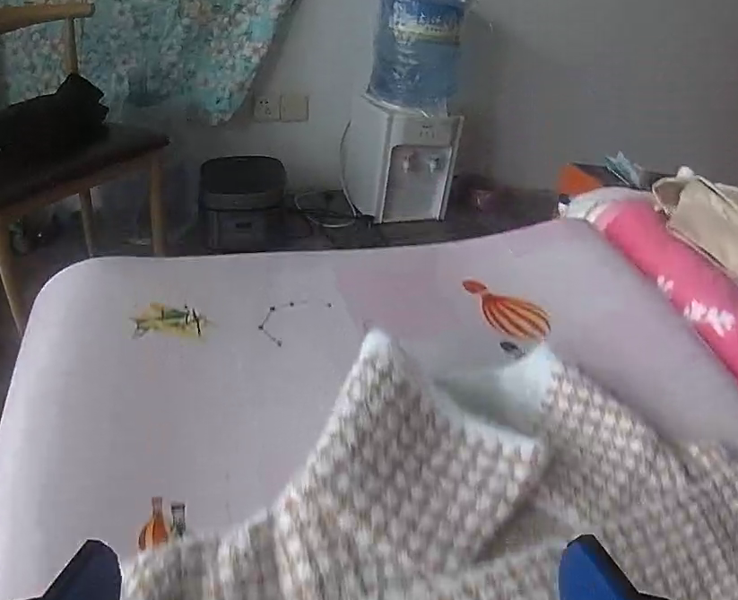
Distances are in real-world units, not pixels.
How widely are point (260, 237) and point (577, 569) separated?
4.316 ft

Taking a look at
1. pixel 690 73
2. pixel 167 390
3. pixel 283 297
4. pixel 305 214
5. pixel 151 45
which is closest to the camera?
pixel 167 390

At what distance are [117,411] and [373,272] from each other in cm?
26.4

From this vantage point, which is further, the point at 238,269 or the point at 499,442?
the point at 238,269

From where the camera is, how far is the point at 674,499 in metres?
0.286

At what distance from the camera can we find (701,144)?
221.5 centimetres

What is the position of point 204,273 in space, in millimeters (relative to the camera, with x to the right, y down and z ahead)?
(-143, -26, 470)

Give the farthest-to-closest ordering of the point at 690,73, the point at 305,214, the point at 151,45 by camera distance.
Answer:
the point at 690,73 → the point at 305,214 → the point at 151,45

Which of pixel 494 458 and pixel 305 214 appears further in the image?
pixel 305 214

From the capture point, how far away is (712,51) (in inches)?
75.92

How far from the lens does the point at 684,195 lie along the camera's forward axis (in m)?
0.597

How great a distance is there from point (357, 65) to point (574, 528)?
5.129ft

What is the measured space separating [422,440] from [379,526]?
0.176 feet

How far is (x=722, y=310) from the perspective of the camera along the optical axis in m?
0.481

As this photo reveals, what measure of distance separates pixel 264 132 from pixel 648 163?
163.3 cm

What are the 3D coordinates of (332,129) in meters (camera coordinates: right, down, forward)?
(-0.109, -0.539, 1.678)

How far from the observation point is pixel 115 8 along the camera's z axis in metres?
1.222

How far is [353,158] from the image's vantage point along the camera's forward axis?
1.672 m

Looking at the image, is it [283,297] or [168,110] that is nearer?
[283,297]

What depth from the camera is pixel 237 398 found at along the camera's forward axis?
0.352 m

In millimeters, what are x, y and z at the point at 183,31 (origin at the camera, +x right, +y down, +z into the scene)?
(-489, -759, 1336)

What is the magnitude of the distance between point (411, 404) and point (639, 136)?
224.1 cm

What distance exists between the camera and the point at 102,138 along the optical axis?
0.946m
